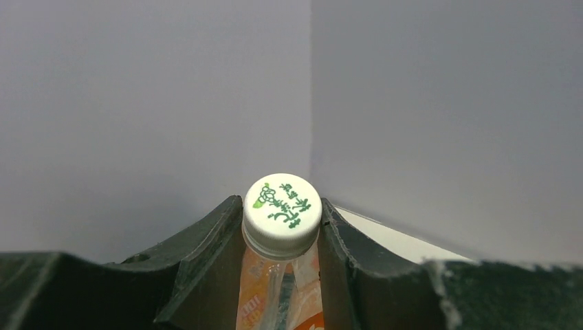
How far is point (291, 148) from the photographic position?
2.270 feet

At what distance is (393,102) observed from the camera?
1.959ft

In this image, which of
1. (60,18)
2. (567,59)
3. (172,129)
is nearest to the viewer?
(60,18)

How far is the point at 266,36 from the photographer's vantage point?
49.0 cm

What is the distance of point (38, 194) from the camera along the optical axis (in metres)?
0.27

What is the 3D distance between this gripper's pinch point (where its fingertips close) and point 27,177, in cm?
25.5

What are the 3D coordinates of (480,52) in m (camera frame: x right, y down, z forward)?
(0.308, -0.187, 0.474)

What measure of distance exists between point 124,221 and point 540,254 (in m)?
0.77

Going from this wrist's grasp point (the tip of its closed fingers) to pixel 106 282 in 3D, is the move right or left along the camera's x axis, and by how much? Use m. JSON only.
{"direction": "left", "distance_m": 0.021}

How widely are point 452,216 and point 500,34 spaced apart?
1.270 ft

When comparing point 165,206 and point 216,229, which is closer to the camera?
point 216,229

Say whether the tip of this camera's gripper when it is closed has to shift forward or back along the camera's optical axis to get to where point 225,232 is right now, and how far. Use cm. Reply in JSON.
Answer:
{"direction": "back", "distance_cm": 4.7}

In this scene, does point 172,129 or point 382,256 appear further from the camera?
point 172,129

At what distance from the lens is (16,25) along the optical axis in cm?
22.7

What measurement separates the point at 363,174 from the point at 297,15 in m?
0.39

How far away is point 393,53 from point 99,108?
0.48 meters

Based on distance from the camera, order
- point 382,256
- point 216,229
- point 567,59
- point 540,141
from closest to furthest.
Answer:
point 382,256 < point 216,229 < point 567,59 < point 540,141

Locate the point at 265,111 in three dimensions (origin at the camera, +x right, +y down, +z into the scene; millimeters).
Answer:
(-46, -107, 552)

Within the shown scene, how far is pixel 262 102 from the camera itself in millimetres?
535

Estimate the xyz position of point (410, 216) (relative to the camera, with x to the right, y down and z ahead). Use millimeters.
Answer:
(299, 117, 733)

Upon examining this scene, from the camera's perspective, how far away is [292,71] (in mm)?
594

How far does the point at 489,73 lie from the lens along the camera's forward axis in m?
0.48

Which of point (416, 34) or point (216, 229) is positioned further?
point (416, 34)

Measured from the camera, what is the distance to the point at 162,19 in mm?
327

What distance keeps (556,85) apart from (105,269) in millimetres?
609

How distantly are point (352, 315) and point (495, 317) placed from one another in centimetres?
3.5

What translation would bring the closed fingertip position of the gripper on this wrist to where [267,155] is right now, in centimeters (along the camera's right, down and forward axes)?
(-4.1, -4.3, 45.6)
